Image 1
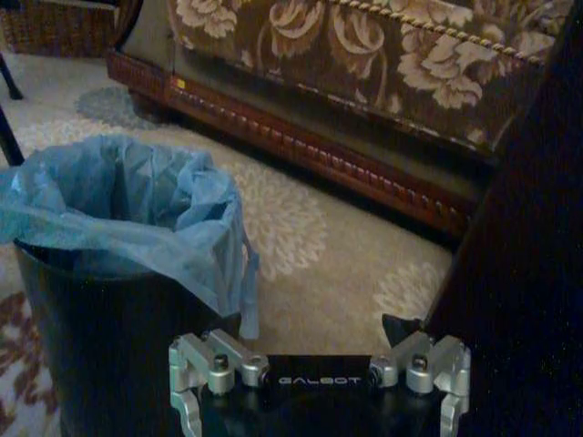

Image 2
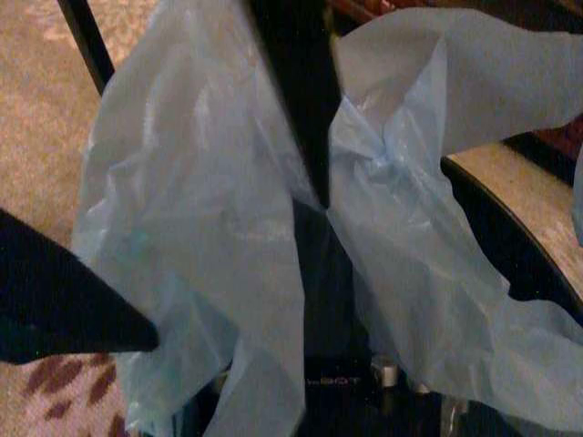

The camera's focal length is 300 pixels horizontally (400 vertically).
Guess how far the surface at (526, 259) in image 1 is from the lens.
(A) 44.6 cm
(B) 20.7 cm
(A)
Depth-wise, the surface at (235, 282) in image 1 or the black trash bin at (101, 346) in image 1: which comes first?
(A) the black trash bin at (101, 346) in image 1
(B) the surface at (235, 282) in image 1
(A)
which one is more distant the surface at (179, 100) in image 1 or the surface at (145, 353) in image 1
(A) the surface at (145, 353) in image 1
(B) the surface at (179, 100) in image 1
(B)
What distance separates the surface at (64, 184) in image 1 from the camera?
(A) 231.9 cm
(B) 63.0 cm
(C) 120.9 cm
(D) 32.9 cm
(D)
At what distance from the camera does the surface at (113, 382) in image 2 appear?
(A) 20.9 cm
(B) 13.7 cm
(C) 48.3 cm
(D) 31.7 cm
(D)
